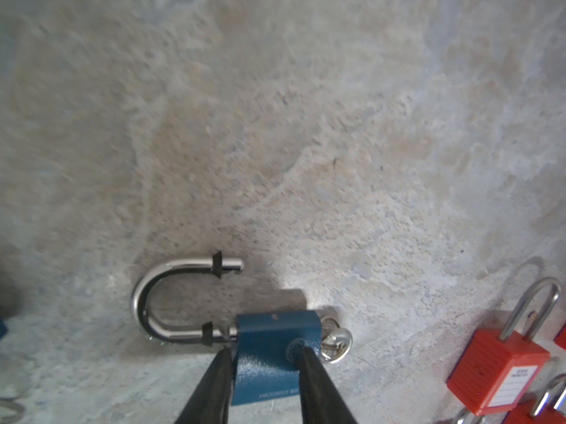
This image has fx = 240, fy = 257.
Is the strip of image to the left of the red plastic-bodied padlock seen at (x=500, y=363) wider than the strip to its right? Yes.
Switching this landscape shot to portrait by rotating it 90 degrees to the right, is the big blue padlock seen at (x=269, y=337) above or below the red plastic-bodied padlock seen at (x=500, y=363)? Above.
